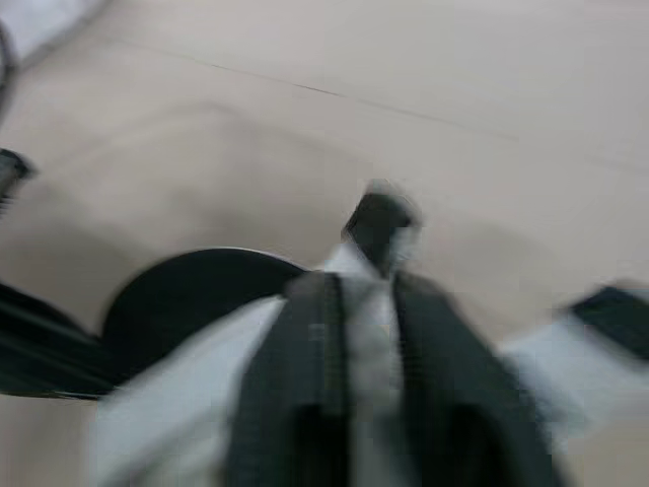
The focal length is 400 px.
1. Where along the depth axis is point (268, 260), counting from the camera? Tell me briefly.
Roughly 156 mm.
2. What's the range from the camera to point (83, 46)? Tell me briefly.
I'd say 307 mm.
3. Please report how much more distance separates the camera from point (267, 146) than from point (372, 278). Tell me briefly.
Around 121 mm deeper.
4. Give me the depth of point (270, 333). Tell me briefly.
73 mm from the camera.
